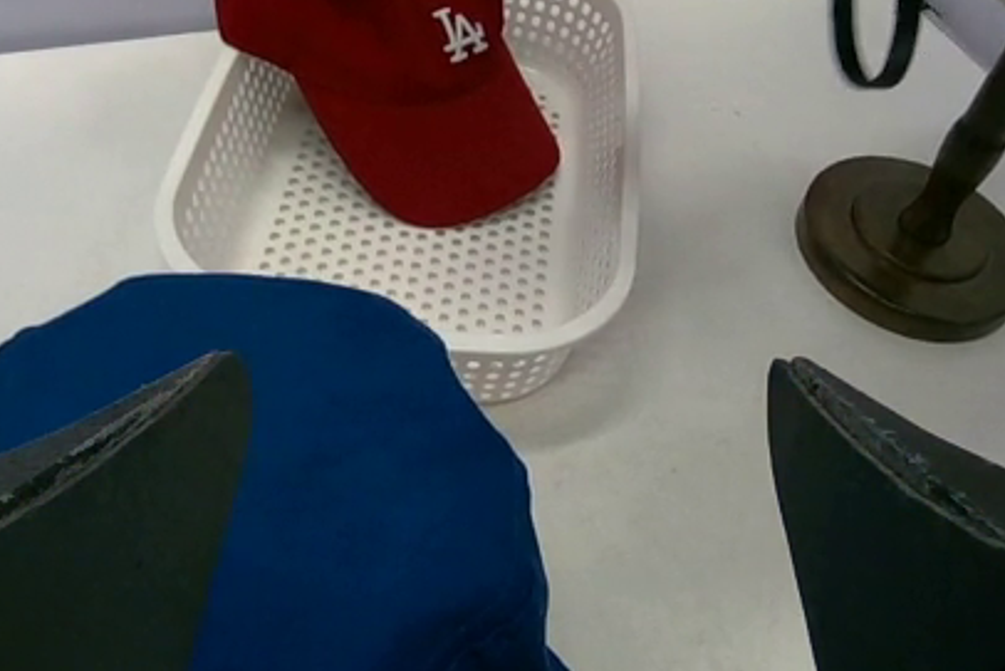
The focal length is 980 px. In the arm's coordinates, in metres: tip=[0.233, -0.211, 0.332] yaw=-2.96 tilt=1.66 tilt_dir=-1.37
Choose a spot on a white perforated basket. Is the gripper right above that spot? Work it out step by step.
White perforated basket: pixel (518, 285)
Spot straight below the gripper: (450, 630)
Offset right in the image ≈ 0.037 m
Offset up in the image ≈ 0.304 m
Image right, in the arm's axes = (cos(yaw), sin(yaw)) = (cos(-2.96), sin(-2.96)) = (-0.984, -0.181)
Image up, in the arm's axes = (-sin(yaw), cos(yaw)) = (0.181, -0.984)
Move = offset right · image right + offset up · image up = 0.037 · (-0.984, -0.181) + 0.304 · (0.181, -0.984) = (0.019, -0.306) m
Target = tip + move = (0.233, -0.211) + (0.019, -0.306) = (0.252, -0.517) m
Length of the move = √(0.019² + (-0.306)²) = 0.307 m
Lined up (within 0.02 m)? 0.307 ≥ 0.02, so no
